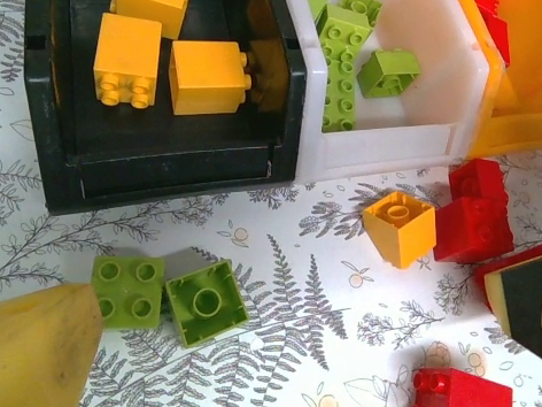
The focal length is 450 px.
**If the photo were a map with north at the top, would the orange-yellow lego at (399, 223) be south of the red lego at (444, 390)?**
no

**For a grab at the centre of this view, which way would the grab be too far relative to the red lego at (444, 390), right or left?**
left

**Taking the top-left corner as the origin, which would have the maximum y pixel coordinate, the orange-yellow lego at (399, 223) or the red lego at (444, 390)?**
the red lego

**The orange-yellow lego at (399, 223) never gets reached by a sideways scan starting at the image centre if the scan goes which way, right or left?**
left

